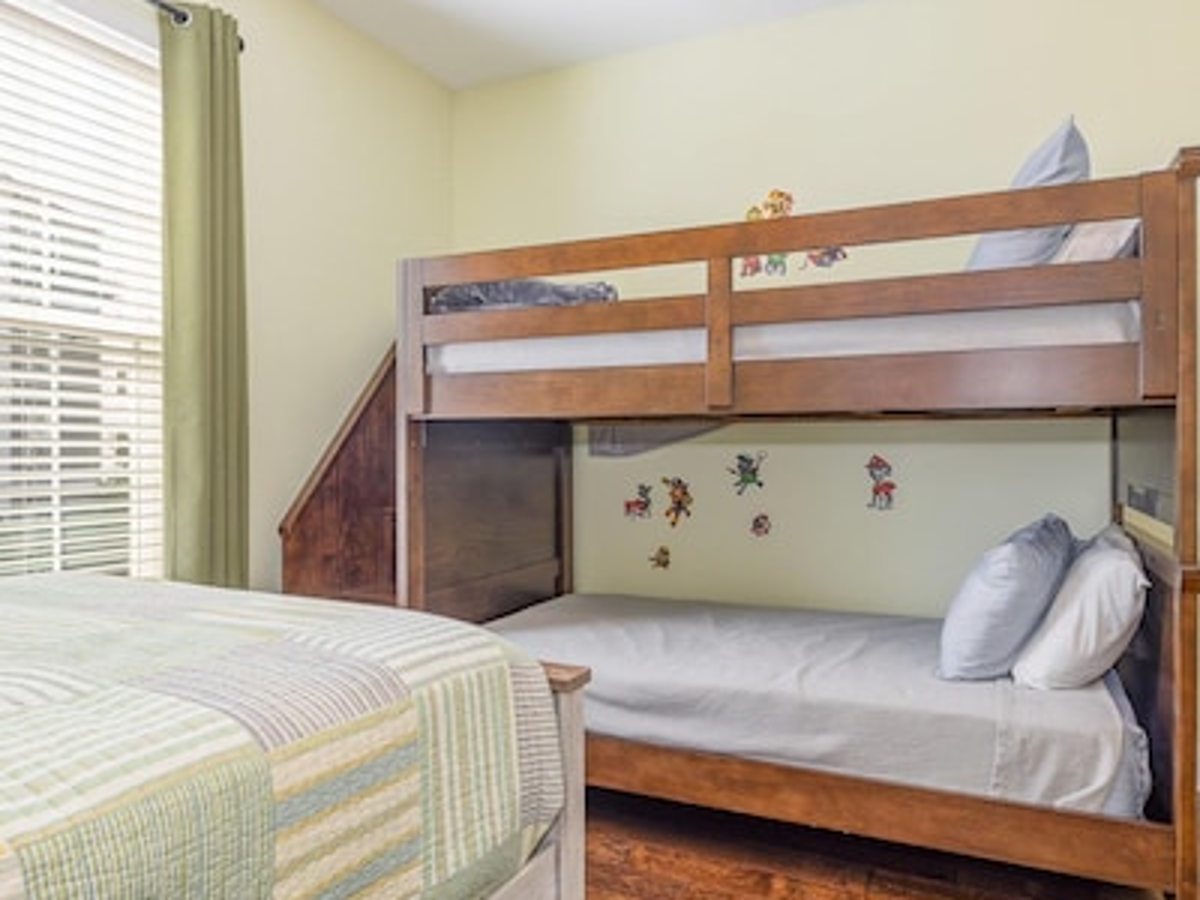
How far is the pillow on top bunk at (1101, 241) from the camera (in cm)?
177.4
